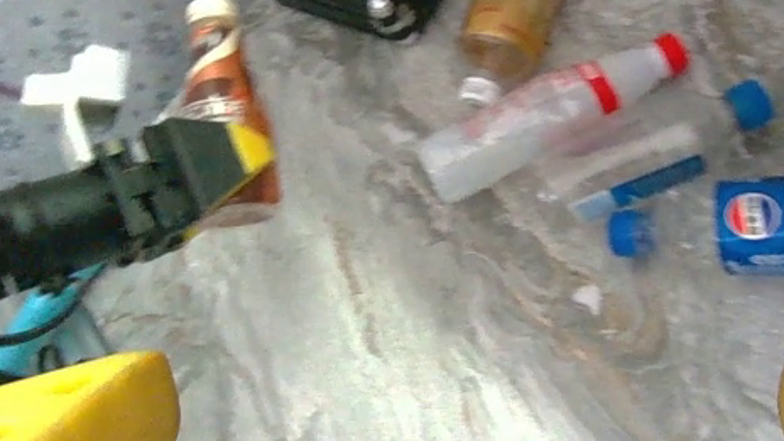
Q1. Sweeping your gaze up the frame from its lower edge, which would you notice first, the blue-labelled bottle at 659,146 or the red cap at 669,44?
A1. The blue-labelled bottle

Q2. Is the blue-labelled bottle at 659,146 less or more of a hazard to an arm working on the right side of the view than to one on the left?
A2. More

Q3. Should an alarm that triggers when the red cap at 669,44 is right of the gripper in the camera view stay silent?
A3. No

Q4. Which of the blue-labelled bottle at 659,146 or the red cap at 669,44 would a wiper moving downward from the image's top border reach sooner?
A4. The red cap

